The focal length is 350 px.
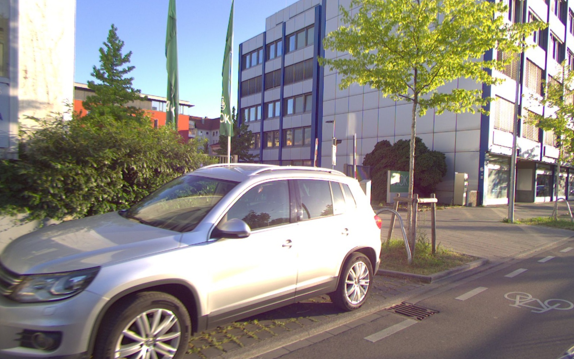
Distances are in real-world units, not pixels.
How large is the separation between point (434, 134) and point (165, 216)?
22.7 m

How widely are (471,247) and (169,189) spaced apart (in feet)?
23.0

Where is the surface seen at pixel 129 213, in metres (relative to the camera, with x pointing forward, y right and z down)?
(3.51, -1.58, 0.32)

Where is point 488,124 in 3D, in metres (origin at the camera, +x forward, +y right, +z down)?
(20.59, 11.47, -3.04)

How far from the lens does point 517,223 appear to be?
1295 centimetres

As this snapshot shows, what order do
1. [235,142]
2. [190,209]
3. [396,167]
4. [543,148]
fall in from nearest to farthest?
[190,209], [396,167], [543,148], [235,142]

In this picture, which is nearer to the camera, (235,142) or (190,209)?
(190,209)

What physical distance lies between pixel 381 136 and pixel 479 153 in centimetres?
690

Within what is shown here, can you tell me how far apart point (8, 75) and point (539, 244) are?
39.1ft

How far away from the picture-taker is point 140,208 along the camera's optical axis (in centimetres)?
347

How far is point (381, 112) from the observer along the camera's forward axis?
26089 mm

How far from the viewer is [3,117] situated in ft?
17.8

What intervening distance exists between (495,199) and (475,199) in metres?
3.20

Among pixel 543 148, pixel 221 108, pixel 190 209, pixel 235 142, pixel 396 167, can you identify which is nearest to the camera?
pixel 190 209

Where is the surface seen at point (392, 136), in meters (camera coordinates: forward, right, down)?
(25.20, 7.44, -2.87)

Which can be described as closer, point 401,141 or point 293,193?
point 293,193

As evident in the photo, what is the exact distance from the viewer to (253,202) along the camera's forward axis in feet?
14.1

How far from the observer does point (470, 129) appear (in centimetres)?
2135

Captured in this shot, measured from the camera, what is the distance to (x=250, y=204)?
4377mm

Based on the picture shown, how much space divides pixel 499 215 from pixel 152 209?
15441 mm

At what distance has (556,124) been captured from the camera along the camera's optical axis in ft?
46.8

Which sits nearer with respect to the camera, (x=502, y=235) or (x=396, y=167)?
(x=502, y=235)

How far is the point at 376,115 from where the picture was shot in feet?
86.5
